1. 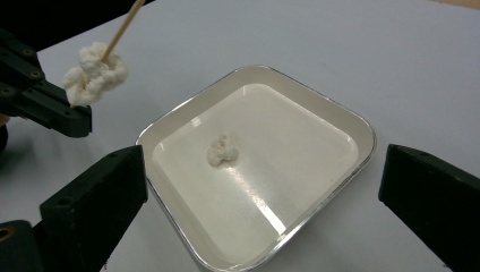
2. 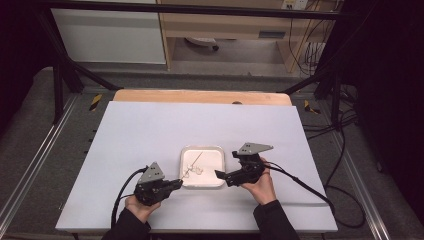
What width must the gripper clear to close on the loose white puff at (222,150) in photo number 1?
~24 mm.
